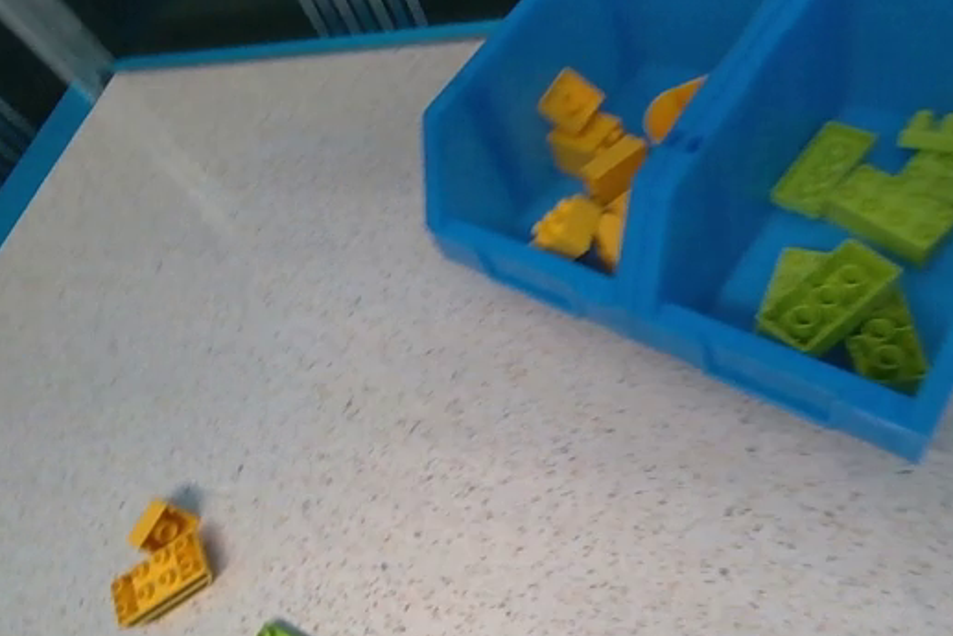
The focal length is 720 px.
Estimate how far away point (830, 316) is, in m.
0.357
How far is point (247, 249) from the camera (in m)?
0.578
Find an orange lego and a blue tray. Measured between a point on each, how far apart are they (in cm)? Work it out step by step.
Orange lego: at (177, 570), depth ≈ 43.4 cm
Blue tray: at (800, 48), depth ≈ 37.5 cm
Offset in the image plane ≈ 45.5 cm
Depth offset = 43.4 - 37.5 = 5.9 cm
Distance = √(offset in the image plane² + depth offset²) = √(45.5² + 5.9²) = 45.9 cm
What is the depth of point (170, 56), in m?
0.767
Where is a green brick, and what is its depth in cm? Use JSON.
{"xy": [837, 146], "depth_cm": 43.3}
